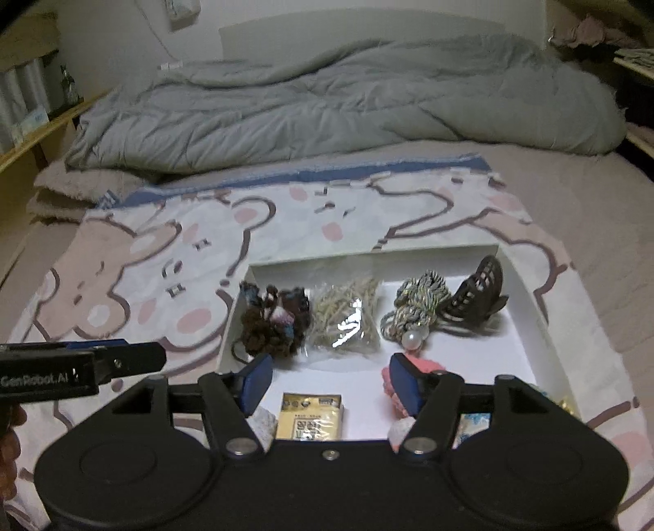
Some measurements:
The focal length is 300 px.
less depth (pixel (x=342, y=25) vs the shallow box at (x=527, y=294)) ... the shallow box at (x=527, y=294)
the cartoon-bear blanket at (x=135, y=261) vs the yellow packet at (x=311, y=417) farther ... the cartoon-bear blanket
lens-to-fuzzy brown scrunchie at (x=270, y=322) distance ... 29 centimeters
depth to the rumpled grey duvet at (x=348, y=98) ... 70 centimeters
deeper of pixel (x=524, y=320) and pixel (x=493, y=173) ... pixel (x=493, y=173)
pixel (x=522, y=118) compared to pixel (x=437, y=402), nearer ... pixel (x=437, y=402)
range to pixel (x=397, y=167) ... 59 centimeters
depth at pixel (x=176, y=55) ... 88 centimeters
